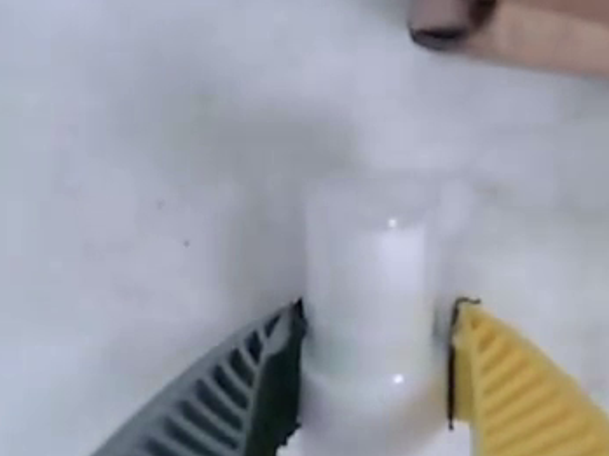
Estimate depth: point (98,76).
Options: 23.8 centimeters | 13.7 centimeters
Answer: 13.7 centimeters
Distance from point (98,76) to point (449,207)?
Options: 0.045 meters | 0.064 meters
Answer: 0.064 meters
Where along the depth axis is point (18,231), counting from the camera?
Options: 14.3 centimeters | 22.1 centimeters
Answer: 14.3 centimeters
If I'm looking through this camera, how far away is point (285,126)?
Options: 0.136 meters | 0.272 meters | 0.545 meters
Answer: 0.136 meters
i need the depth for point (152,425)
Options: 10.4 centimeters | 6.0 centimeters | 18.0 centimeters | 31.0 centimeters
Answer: 10.4 centimeters
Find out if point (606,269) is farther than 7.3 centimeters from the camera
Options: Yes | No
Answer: Yes
